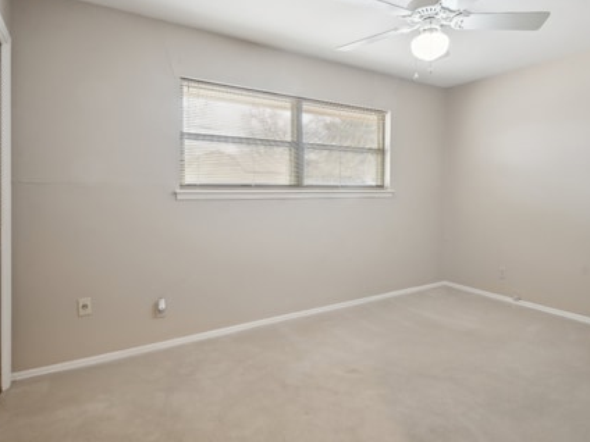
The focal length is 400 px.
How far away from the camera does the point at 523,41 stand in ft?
9.73

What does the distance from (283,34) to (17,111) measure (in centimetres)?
185

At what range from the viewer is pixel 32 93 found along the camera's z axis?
8.54 ft

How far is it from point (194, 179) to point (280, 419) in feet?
6.13

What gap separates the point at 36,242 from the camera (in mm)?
2693

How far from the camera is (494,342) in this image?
2936 millimetres

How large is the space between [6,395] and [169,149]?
173cm

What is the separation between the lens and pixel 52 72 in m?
2.64

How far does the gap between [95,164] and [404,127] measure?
2993mm

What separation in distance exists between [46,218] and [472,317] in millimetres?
3389

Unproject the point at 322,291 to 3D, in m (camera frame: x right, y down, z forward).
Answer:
(0.28, 0.66, 3.82)

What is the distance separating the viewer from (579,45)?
3.00 meters

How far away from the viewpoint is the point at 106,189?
2.85 metres

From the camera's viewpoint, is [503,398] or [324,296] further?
[324,296]

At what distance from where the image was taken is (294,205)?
11.8 ft

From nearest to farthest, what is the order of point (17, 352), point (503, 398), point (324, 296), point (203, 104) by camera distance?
point (503, 398) → point (17, 352) → point (203, 104) → point (324, 296)

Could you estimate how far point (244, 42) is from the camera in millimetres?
3260

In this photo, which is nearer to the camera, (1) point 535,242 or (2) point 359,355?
(2) point 359,355

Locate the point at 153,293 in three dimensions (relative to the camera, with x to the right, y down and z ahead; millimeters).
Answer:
(-1004, 517, 3057)

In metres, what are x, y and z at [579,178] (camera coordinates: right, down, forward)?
(2.57, -0.38, 3.27)

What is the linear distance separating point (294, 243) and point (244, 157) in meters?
0.89

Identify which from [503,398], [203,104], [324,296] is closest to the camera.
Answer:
[503,398]
